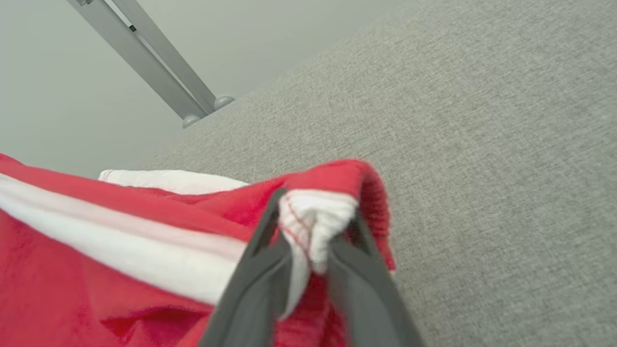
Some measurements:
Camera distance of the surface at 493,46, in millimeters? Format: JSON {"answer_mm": 217}
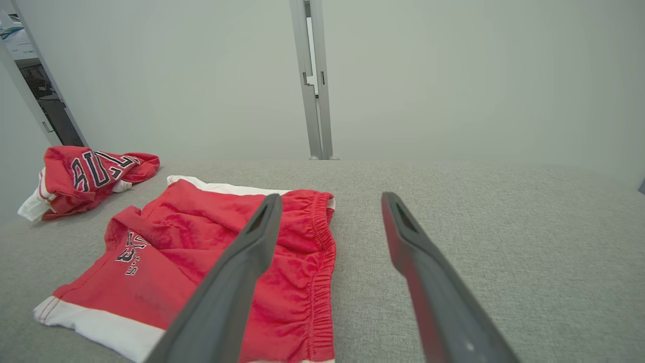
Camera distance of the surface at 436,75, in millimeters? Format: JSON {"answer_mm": 653}
